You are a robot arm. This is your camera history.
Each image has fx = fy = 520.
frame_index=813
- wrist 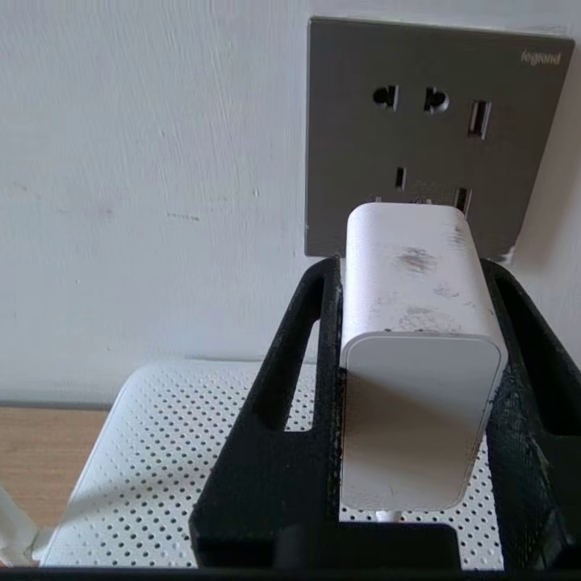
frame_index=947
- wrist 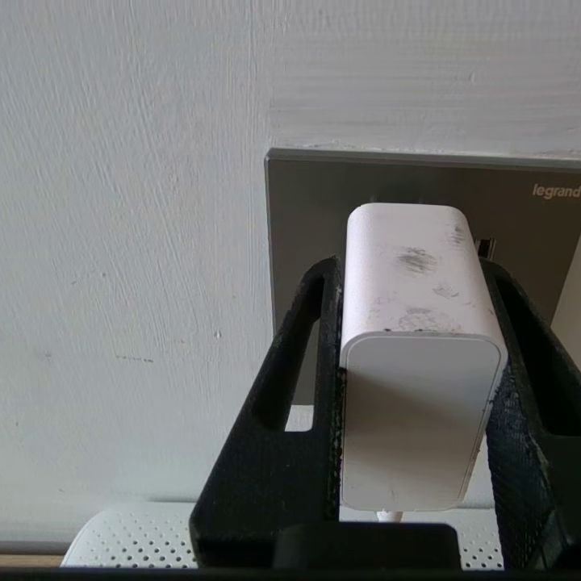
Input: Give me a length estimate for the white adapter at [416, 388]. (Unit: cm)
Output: Roughly 7.0 cm.
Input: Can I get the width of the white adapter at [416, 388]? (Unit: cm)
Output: The white adapter at [416, 388]: about 3.0 cm.
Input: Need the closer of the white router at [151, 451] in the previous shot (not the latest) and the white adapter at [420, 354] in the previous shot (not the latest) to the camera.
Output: The white adapter is nearer the lens.
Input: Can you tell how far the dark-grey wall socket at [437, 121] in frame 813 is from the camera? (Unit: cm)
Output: 17.6 cm from the camera.
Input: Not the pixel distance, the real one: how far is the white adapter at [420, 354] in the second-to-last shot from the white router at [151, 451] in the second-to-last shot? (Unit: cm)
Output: Roughly 17.6 cm.
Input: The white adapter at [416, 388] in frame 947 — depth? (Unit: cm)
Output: About 9.8 cm from the camera.
